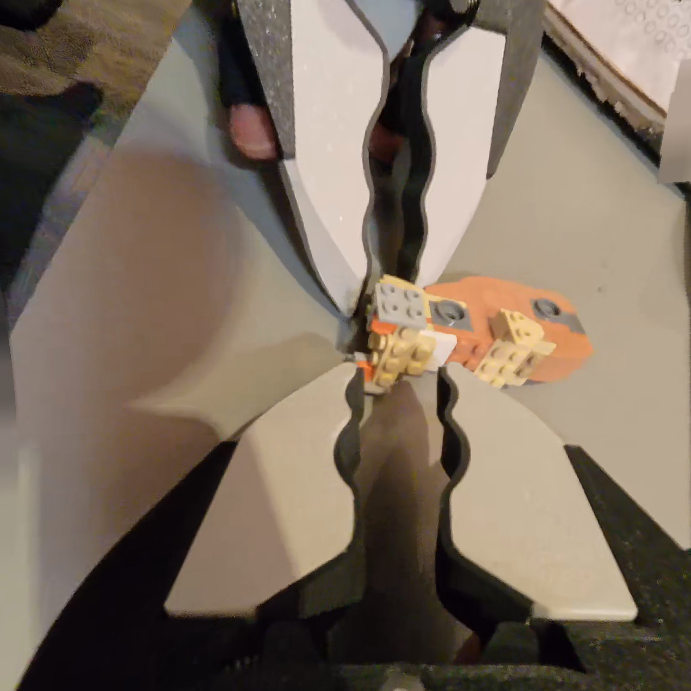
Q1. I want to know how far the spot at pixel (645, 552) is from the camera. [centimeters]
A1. Around 6.2 cm.

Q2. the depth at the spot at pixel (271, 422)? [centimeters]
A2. Around 10.2 cm.

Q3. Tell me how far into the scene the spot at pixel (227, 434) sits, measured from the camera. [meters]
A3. Around 0.145 m.

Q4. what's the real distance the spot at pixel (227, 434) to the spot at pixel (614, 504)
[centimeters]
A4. Around 11.4 cm.

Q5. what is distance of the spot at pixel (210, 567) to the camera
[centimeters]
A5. Around 6.7 cm.

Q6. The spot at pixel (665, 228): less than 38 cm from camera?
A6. Yep.

